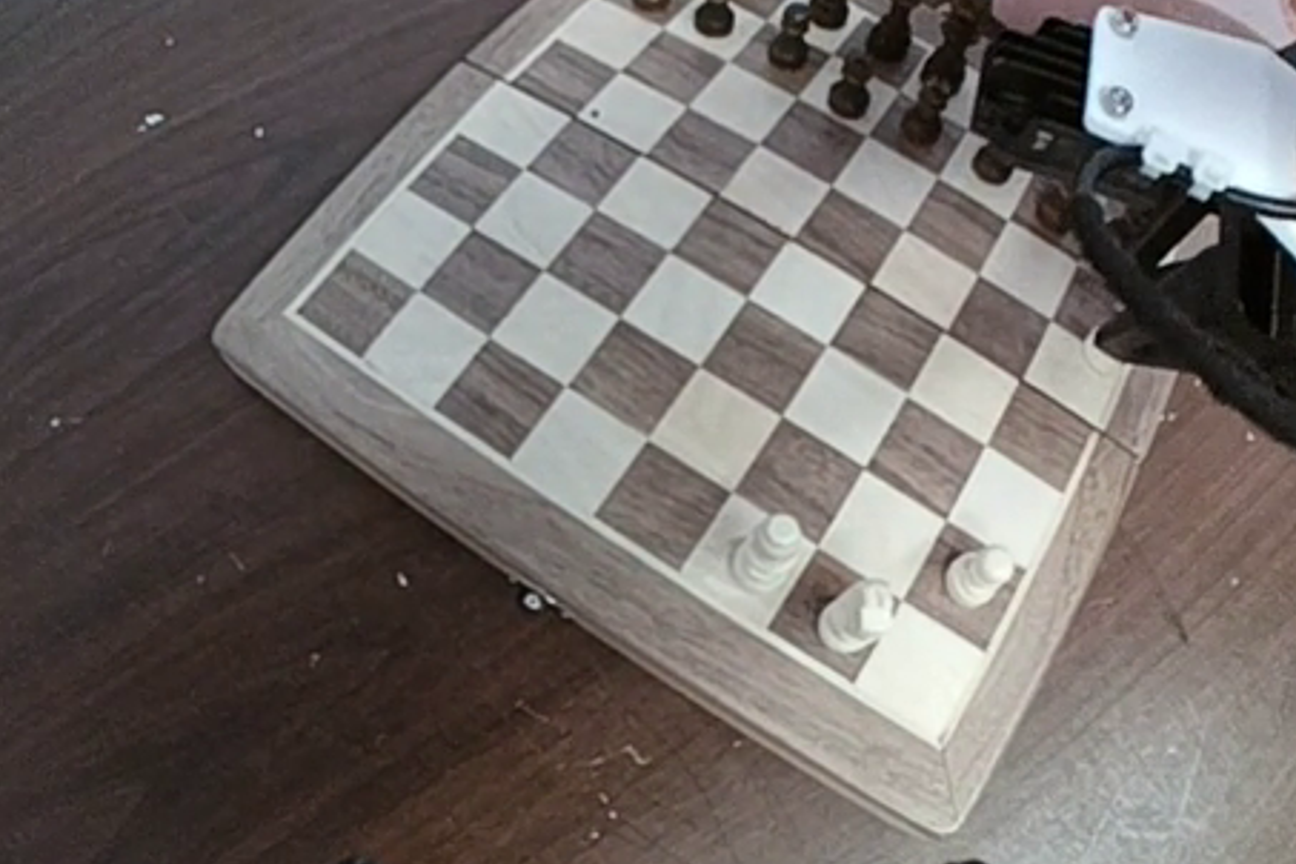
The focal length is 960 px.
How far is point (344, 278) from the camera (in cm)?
31.3
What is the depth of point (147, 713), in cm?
27.8
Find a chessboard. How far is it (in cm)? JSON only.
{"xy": [633, 307], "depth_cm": 31.3}
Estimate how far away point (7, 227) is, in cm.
34.7
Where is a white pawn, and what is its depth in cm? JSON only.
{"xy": [862, 613], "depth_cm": 26.7}
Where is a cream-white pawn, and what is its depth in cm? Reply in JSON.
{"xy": [765, 556], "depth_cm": 28.1}
